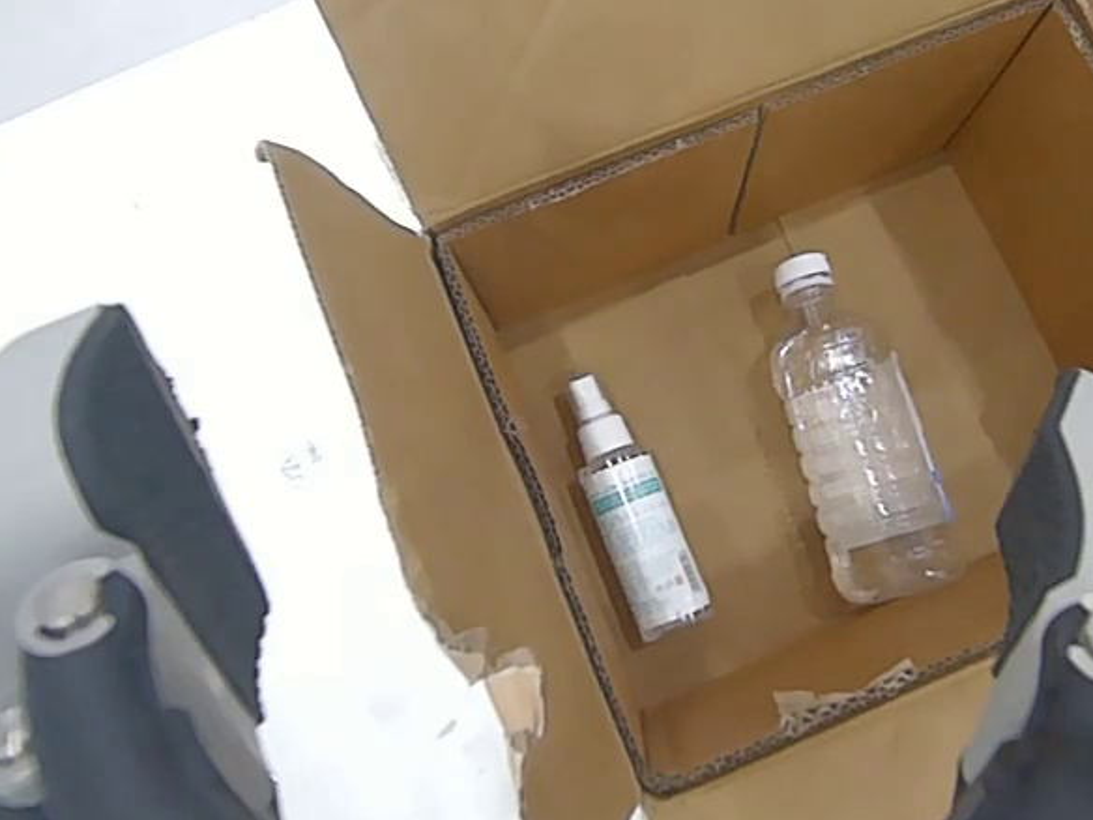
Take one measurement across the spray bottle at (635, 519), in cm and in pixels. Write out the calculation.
Actual span ≈ 13.9 cm
Endpoints: (579, 377), (678, 626)
Apparent span = sqrt((678 - 579)^2 + (626 - 377)^2) = 268 px
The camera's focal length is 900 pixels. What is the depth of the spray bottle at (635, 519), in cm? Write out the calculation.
Depth = focal length * actual span / apparent span = 900 * 13.9 / 268 = 46.7 cm
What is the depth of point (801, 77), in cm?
38.1
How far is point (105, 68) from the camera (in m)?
1.232
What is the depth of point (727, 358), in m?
0.514
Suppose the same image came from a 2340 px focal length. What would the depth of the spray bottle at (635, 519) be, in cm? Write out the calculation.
Depth = focal length * actual span / apparent span = 2340 * 13.9 / 268 = 121.4 cm
